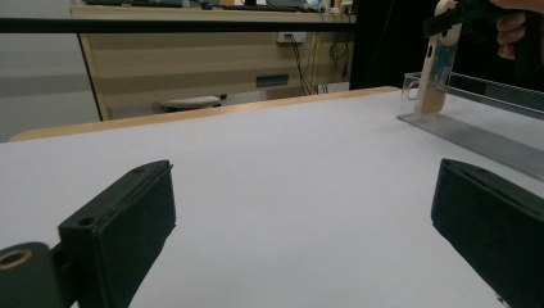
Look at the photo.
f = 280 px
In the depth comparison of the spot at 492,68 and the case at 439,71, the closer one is the case at 439,71.
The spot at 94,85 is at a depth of 124.5cm.
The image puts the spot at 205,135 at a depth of 38.6cm.
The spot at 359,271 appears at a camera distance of 19.5cm.
